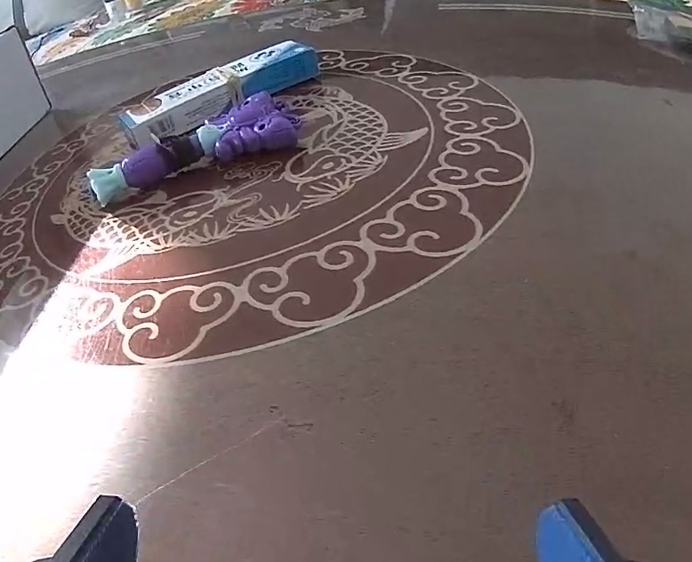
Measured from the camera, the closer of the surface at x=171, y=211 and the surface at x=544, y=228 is the surface at x=544, y=228.
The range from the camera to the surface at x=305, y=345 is 19.9 centimetres.
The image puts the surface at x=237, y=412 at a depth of 18.1 centimetres.
